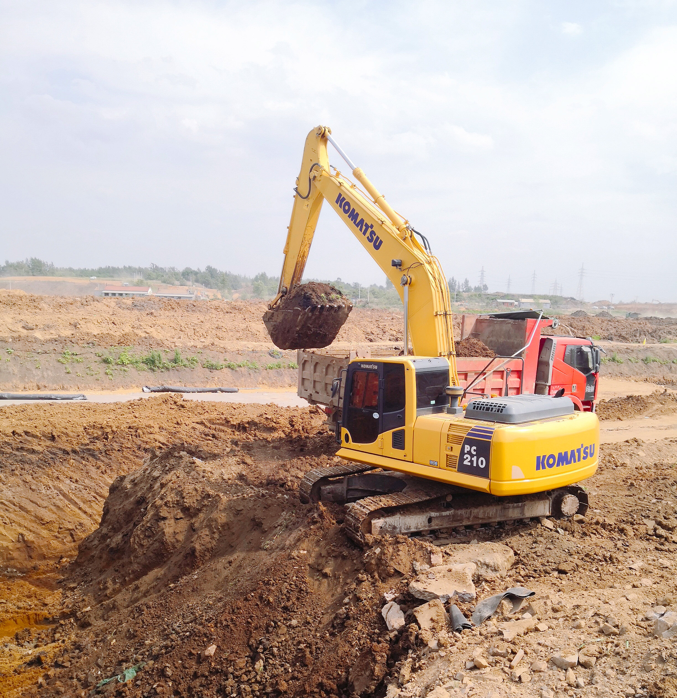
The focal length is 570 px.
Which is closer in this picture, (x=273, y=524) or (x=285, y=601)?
(x=285, y=601)

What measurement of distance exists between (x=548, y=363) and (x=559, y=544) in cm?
516

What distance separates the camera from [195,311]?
102 ft

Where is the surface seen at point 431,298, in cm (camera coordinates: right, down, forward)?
(122, -67, 749)

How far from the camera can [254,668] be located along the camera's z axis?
16.3ft

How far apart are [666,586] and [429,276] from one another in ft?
14.1

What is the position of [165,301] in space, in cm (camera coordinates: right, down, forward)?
(-985, -273, 3241)

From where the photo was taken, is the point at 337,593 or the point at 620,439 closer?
the point at 337,593

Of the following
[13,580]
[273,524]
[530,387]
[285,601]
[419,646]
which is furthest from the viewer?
[530,387]

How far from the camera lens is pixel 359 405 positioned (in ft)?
23.1

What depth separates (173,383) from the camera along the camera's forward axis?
65.4ft

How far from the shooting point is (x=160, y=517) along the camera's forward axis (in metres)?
8.12

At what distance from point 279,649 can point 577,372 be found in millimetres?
8471

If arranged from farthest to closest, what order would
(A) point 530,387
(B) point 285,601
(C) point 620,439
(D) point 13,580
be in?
1. (C) point 620,439
2. (A) point 530,387
3. (D) point 13,580
4. (B) point 285,601

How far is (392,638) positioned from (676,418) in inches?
599

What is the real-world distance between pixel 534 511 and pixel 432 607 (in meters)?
2.61

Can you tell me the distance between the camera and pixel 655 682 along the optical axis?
351 centimetres

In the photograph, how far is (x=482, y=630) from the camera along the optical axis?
14.8 feet

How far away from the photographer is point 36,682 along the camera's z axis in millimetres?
6086

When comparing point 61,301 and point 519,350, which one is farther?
point 61,301

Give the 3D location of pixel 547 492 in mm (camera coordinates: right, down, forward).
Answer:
(2558, 1754, 6977)

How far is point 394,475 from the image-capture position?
715 centimetres

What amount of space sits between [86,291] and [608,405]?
45.0 metres
